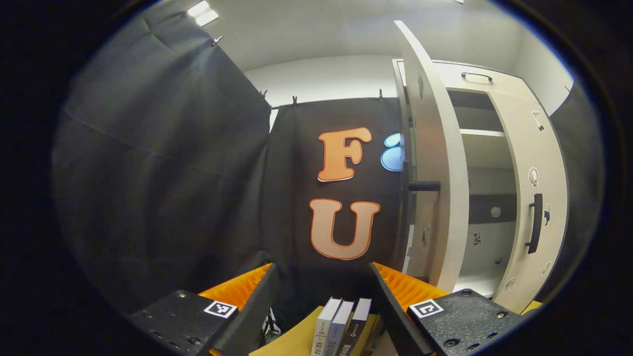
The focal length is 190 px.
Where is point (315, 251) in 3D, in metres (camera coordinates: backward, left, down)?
(-0.827, 0.007, 0.403)

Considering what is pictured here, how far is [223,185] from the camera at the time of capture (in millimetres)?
635

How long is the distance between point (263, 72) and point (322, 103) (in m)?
1.36

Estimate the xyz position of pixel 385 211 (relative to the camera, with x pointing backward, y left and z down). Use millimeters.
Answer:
(-764, -307, 171)

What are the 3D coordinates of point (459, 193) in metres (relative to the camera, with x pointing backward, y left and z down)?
(-0.104, -0.103, 0.013)

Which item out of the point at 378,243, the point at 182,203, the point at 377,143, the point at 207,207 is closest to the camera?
the point at 182,203

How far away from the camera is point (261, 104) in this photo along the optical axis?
0.92 metres

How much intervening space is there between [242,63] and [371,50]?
1.60 metres

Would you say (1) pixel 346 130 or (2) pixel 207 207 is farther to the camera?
(1) pixel 346 130

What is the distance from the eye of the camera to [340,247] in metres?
0.79

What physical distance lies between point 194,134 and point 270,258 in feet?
2.32

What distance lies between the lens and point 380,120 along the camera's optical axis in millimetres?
874

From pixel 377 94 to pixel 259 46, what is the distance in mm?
1638

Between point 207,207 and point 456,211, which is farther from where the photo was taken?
point 207,207

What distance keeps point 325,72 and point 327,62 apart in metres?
0.20

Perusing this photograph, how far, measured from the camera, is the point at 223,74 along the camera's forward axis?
581mm

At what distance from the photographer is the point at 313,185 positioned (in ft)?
2.96

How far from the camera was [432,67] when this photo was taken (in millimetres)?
136

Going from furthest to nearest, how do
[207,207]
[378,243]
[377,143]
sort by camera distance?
[377,143], [378,243], [207,207]

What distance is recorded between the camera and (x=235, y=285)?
9.6 centimetres

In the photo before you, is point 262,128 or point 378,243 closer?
point 378,243

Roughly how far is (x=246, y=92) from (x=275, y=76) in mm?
1204

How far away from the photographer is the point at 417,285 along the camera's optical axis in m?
0.09
